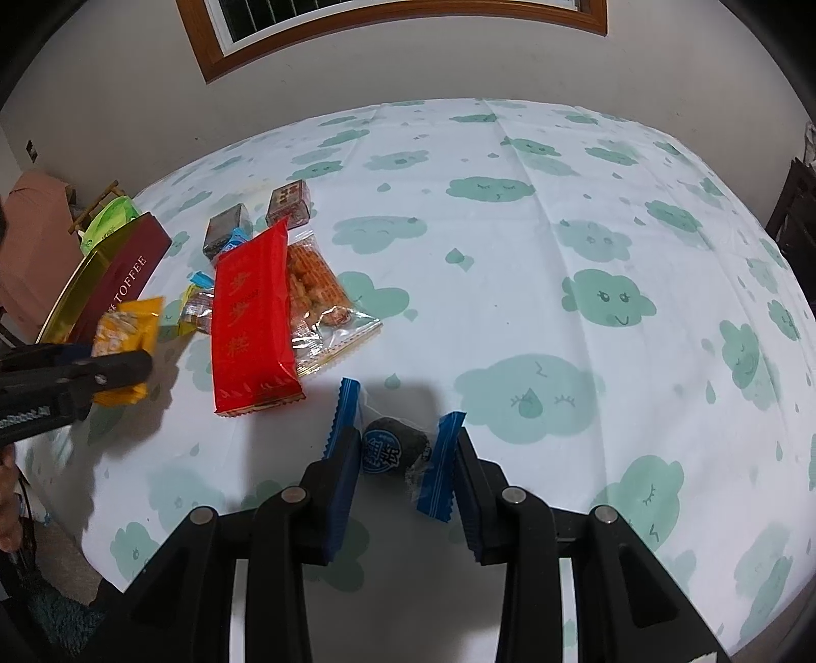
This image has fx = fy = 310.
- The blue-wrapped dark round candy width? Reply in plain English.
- Around 2.4 centimeters, I'd say.
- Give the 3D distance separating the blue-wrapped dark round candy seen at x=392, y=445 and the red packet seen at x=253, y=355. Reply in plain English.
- Close to 8.0 centimeters.
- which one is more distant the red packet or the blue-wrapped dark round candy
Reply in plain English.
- The red packet, I'd say.
